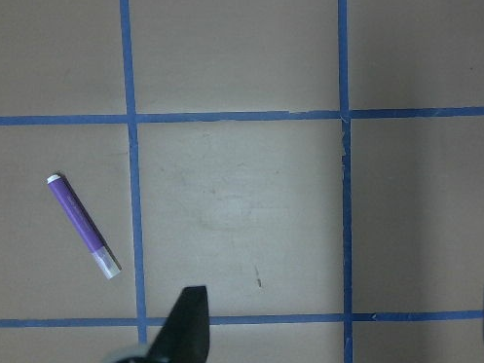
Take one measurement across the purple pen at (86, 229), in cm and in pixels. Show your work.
Physical span: about 13.5 cm
Endpoints: (52, 175), (115, 276)
Apparent span = sqrt((115 - 52)^2 + (276 - 175)^2) = 119 px
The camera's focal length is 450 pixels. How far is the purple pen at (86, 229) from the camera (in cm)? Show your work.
Distance from the camera = focal length * physical span / apparent span = 450 * 13.5 / 119 = 51.1 cm
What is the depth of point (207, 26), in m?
0.499
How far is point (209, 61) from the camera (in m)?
0.503
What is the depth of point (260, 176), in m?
0.515
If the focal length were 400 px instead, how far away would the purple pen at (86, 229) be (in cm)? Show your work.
Distance from the camera = focal length * physical span / apparent span = 400 * 13.5 / 119 = 45.4 cm
